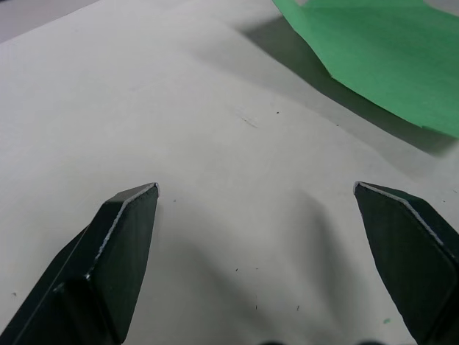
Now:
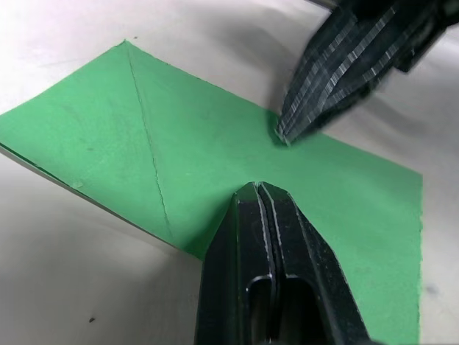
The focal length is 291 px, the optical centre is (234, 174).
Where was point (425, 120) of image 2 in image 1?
out of view
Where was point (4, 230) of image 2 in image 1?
[234, 86]
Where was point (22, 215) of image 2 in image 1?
[242, 81]
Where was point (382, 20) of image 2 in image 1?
out of view
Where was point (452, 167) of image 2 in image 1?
out of view
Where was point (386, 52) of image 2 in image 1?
out of view
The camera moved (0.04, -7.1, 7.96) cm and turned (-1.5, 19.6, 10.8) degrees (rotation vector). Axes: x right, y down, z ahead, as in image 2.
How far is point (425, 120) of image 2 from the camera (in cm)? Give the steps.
Match in image 1: out of view, so can't triangulate
Depth by eye ≈ 15.5 cm
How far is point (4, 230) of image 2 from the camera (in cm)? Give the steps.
Match in image 1: (234, 86)
Lens distortion: too large to triangulate
Depth by eye ≈ 9.0 cm
